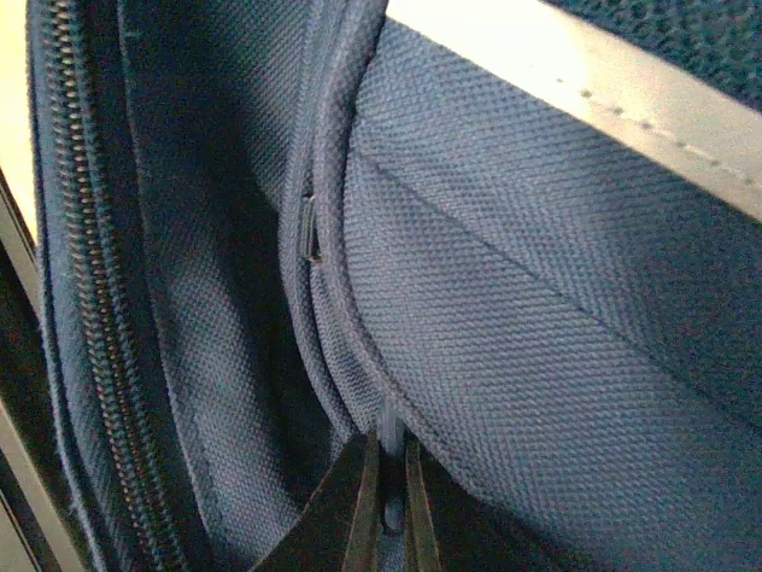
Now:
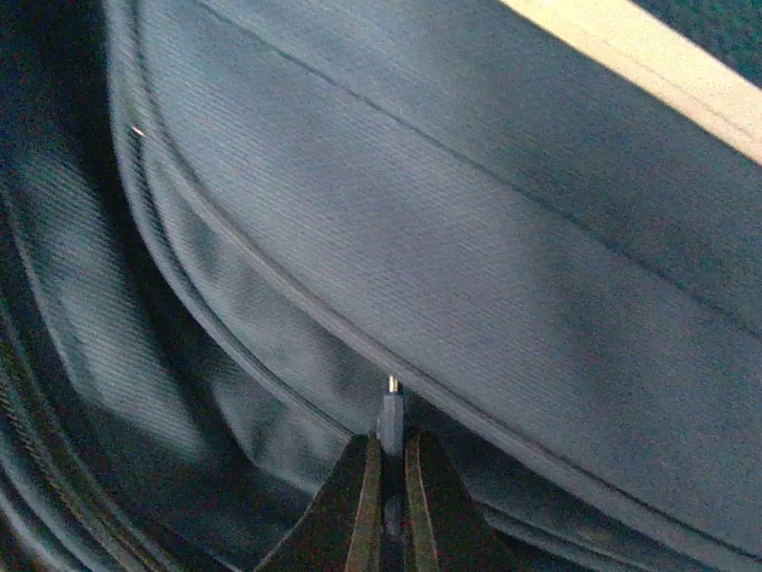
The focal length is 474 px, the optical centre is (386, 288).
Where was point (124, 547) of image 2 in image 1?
out of view
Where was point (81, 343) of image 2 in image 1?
[221, 501]
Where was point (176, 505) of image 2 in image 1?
out of view
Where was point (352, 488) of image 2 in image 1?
on the gripper
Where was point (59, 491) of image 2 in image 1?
out of view
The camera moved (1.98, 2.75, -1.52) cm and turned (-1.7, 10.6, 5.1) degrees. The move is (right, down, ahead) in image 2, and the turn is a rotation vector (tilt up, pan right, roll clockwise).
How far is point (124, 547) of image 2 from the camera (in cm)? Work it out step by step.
In image 1: out of view, so can't triangulate
Depth: about 9.9 cm
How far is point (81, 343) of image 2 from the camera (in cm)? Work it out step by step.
In image 1: (221, 501)
Lens distortion: small
Corrected for the turn = (221, 501) rotated by (1.7, -10.6, -5.1) degrees = (139, 520)
Parallax in y = 520 - 343 = 177 px
Pixels from centre = 520 - 288 = 232 px
Depth = (focal length * move down - pixels from centre * move ahead) / parallax = (474 * 2.75 - 232 * (-1.52)) / 177 = (1303.5 - (-352.64)) / 177 = 1656.14 / 177 = 9.4 cm
